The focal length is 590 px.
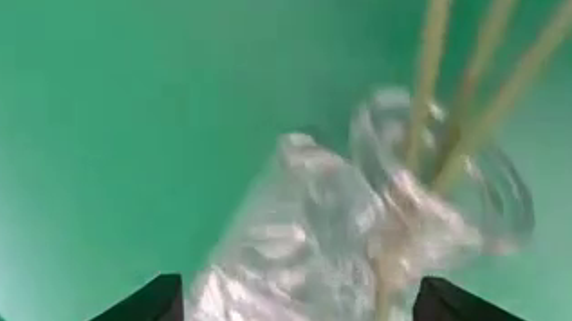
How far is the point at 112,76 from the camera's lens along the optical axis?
0.18 meters

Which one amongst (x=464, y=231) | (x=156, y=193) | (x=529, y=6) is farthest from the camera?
(x=156, y=193)

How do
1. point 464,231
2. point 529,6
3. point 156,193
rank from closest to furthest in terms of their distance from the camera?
point 529,6 → point 464,231 → point 156,193

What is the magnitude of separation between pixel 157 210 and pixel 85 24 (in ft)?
0.21

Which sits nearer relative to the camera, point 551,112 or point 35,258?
point 551,112

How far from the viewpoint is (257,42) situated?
0.554ft

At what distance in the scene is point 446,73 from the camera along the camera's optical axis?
0.16 meters

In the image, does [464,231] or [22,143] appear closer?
[464,231]

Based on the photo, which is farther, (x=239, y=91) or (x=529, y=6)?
(x=239, y=91)

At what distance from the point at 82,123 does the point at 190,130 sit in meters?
0.04

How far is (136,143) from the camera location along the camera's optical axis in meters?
0.19

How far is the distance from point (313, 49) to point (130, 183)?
0.262 feet

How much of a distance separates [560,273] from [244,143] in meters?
0.10

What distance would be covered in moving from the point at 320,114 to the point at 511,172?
54mm

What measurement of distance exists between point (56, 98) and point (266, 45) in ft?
0.25

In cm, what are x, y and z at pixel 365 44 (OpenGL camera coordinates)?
(2.1, 3.1, -15.9)

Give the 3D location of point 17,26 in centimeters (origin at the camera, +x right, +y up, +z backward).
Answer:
(-8.7, 4.3, -18.6)

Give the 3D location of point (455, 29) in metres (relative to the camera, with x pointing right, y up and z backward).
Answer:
(0.042, 0.033, -0.152)

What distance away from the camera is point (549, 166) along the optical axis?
16.1cm

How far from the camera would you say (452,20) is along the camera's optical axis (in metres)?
0.15

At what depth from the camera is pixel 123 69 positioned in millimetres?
183

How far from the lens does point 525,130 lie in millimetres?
157

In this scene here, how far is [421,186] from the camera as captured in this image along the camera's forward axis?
166 mm
